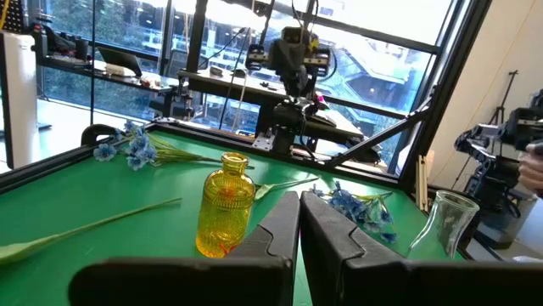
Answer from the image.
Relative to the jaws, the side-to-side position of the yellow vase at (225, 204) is 7.0 centimeters to the left.
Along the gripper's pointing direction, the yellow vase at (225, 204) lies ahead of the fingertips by 19.8 centimeters.
